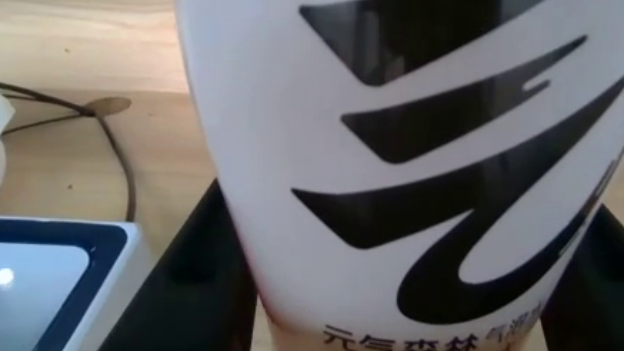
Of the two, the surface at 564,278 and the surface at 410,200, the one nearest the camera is the surface at 410,200.
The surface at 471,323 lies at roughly 0.073 metres from the camera.
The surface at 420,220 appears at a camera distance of 0.062 metres.
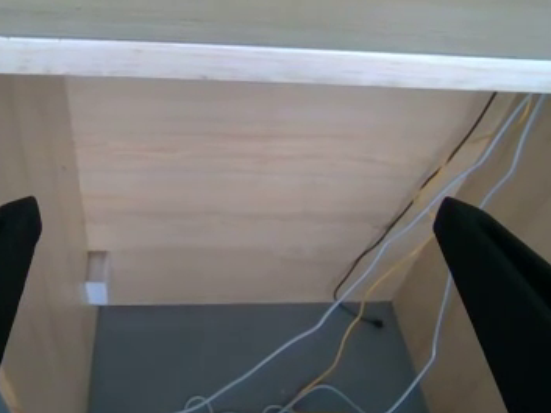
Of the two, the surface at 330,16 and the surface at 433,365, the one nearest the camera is the surface at 330,16.
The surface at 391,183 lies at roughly 1.018 metres from the camera.
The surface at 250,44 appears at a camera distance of 0.276 metres.
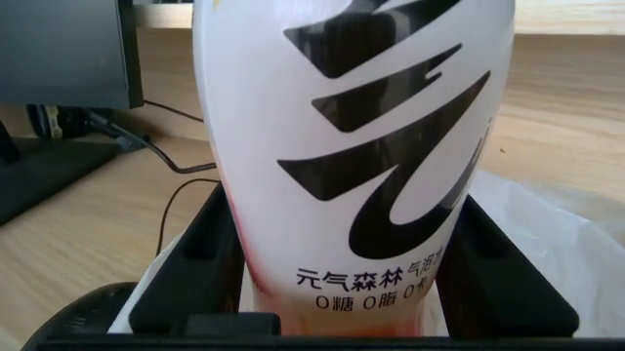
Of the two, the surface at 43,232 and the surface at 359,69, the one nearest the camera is the surface at 359,69.
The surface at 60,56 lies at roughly 0.258 metres from the camera.
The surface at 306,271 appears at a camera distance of 0.072 metres.
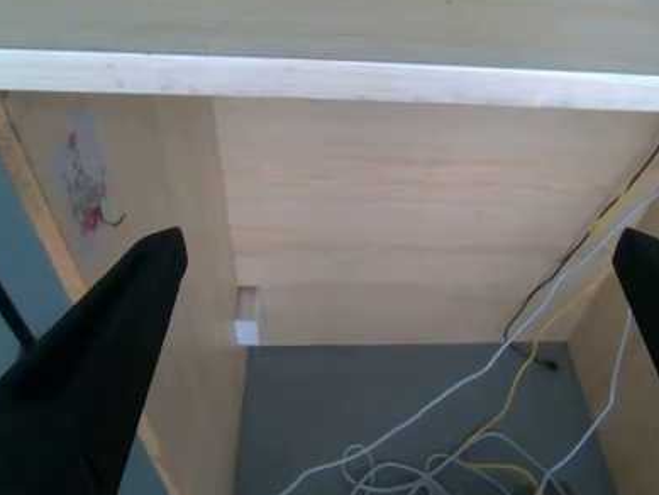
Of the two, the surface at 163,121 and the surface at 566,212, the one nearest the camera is the surface at 163,121.
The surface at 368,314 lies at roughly 1.144 metres from the camera.
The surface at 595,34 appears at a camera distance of 0.294 metres.
